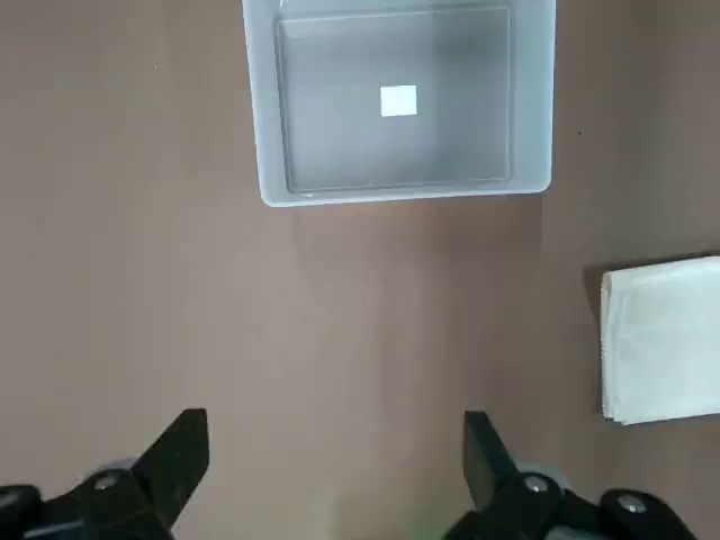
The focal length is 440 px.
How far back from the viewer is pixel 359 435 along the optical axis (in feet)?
2.110

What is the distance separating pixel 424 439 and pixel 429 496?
9.6cm

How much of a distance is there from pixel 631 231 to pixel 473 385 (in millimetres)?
301

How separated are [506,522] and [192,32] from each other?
0.631 m

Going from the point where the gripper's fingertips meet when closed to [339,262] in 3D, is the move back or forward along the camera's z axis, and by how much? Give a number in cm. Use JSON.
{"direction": "forward", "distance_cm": 44.2}

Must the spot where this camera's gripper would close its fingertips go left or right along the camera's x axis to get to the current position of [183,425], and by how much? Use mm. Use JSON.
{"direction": "left", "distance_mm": 44}

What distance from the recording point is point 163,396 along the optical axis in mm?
637

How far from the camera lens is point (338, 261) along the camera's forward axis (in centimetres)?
59.7

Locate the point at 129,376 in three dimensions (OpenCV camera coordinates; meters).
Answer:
(-0.339, 0.146, 0.633)

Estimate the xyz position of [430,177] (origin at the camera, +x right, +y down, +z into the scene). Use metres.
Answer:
(0.090, -0.131, 0.578)

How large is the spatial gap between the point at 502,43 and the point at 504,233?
24.0cm

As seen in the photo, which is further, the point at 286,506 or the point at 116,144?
the point at 286,506

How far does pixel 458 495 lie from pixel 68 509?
0.663m

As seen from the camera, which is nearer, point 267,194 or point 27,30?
point 267,194

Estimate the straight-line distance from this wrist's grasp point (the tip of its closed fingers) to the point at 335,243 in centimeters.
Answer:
44.8

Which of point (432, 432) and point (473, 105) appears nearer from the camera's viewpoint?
point (473, 105)

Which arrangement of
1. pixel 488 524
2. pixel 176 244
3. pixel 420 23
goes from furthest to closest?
pixel 176 244
pixel 420 23
pixel 488 524

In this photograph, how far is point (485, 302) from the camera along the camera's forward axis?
23.79 inches

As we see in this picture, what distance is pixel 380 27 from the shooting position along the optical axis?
0.543 meters

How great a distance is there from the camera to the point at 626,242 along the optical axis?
1.924 ft

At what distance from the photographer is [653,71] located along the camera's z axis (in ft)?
1.793

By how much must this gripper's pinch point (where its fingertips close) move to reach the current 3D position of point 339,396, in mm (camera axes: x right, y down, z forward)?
(-25, 124, 477)

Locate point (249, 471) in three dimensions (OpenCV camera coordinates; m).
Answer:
(-0.171, 0.297, 0.658)

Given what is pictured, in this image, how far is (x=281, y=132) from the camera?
0.561 m

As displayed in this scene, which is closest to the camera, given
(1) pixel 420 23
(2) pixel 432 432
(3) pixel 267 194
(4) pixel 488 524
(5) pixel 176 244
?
(4) pixel 488 524

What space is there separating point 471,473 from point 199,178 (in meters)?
0.550

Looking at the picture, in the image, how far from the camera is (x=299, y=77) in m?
0.555
